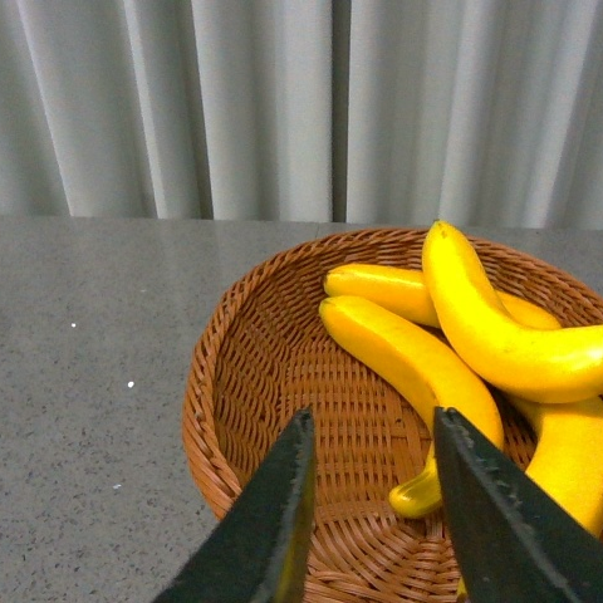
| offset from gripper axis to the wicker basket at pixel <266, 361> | 1.6 inches left / 5.1 inches down |
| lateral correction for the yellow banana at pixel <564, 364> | right |
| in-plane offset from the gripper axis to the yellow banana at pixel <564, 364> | 4.4 inches right / 3.0 inches down |
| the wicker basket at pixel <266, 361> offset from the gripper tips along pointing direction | 7.8 inches |
